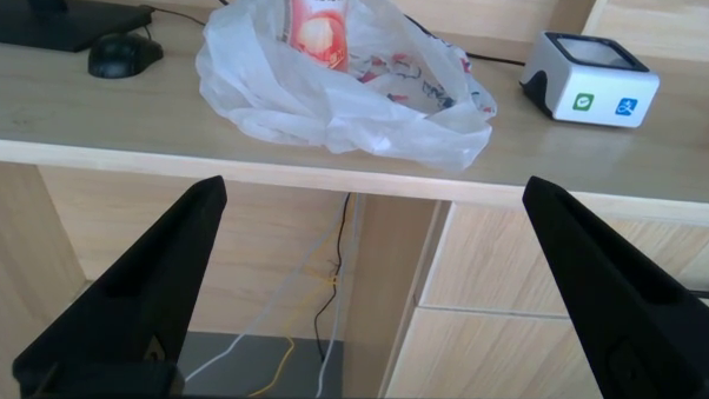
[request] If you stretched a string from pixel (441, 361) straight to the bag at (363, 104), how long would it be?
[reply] 35.8 centimetres.
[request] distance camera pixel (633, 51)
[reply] 73.9 centimetres.
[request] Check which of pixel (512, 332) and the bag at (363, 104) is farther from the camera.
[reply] Pixel (512, 332).
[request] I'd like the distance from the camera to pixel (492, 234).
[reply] 33.9 centimetres.
